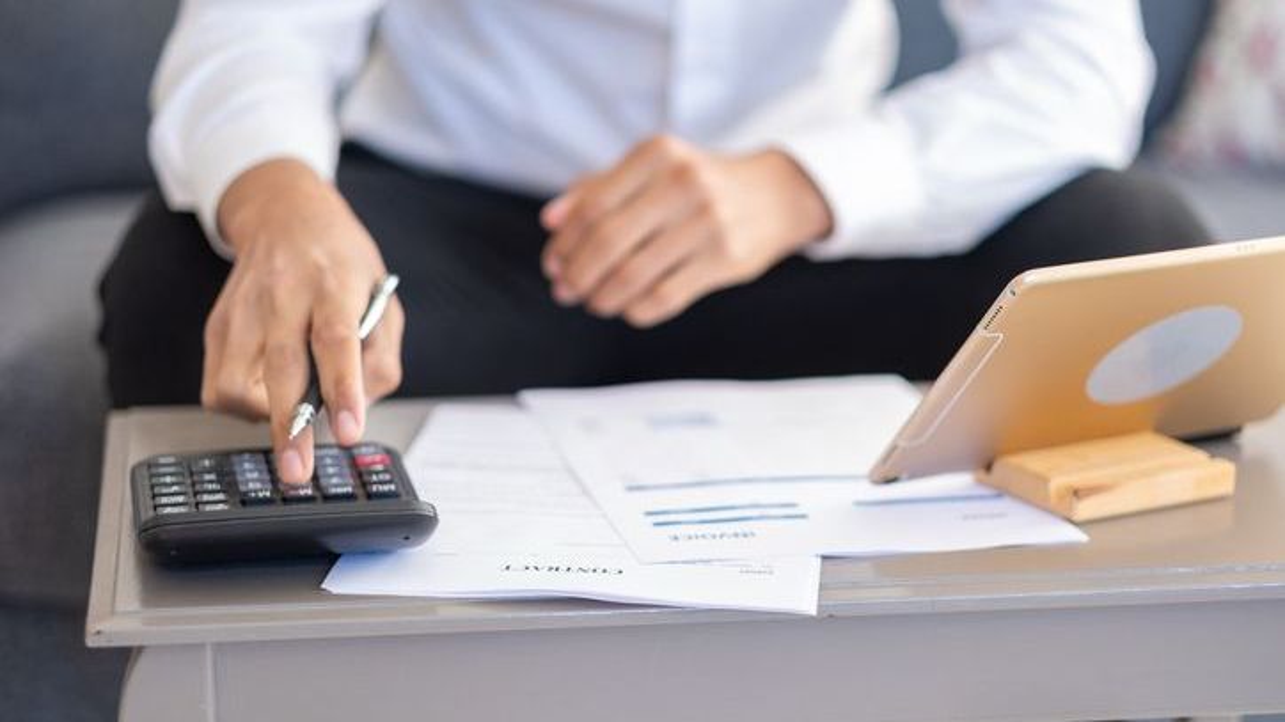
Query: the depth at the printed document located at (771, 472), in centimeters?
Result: 131.4
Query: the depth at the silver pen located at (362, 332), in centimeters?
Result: 129.8
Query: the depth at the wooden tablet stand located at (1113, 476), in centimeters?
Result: 124.9
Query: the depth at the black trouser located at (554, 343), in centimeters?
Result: 161.8
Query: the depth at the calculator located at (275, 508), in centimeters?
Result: 116.3
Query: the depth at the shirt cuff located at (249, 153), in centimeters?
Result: 156.0
